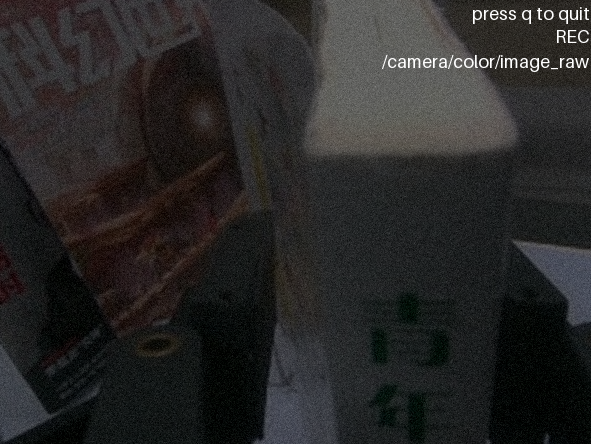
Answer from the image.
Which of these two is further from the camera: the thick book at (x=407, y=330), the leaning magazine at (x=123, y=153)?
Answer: leaning magazine
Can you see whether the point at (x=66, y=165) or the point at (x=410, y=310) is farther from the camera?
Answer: point at (x=66, y=165)
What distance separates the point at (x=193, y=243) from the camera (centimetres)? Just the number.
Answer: 35.8
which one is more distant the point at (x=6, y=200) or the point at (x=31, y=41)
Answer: point at (x=6, y=200)
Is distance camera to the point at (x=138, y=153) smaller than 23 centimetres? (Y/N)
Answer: N.
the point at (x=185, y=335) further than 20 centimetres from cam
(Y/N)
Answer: N.
